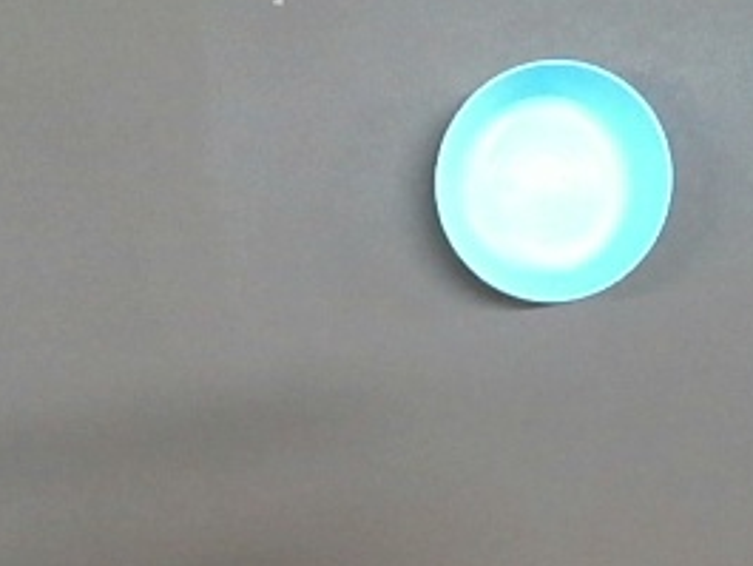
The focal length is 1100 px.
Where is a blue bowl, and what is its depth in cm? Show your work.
Location: (549, 169)
Edges: (468, 266), (638, 95)
Size in the image = √((638 − 468)² + (266 − 95)²) = 241 px
Real size ≈ 12.3 cm
Distance = focal length × real size / size in the image = 1100 × 12.3 / 241 = 56.1 cm
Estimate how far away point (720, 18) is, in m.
0.581
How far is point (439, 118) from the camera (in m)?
0.594
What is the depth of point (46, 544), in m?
0.644
